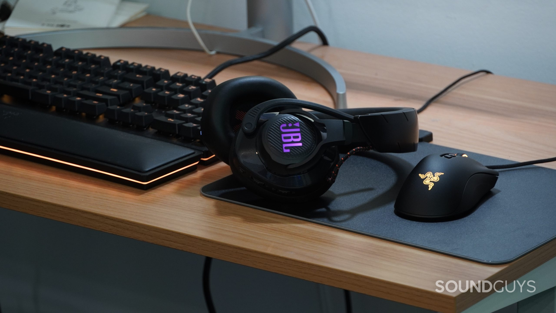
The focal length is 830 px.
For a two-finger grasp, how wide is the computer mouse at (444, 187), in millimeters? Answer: 65 mm.
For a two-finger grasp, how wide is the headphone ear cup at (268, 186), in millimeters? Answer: 92 mm.
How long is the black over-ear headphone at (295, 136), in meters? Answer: 0.207 m.
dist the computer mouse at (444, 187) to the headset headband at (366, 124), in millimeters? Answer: 99 mm.
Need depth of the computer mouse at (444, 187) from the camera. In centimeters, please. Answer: 77.8 cm.
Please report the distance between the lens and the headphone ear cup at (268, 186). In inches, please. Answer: 31.4 in.
